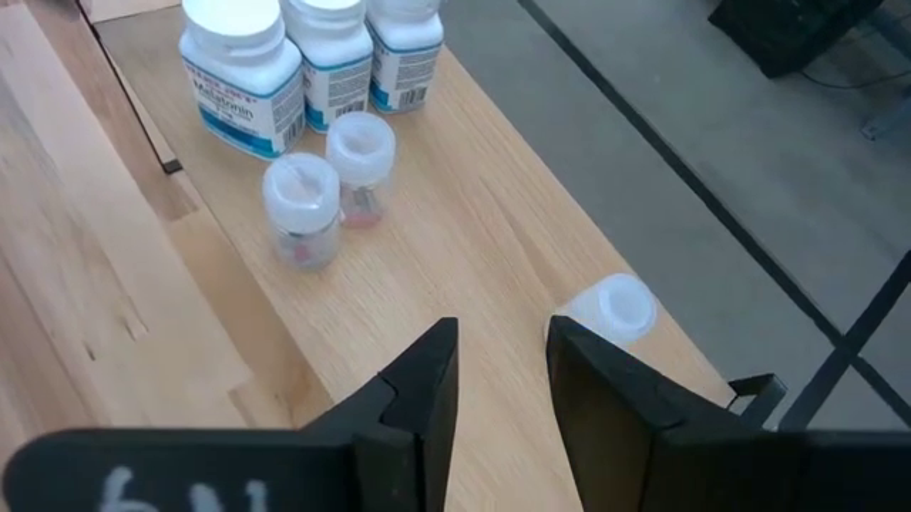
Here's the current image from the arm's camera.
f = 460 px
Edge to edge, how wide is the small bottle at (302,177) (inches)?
about 1.2 inches
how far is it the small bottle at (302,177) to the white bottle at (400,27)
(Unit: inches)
about 4.2 inches
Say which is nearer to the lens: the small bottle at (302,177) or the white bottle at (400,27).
the small bottle
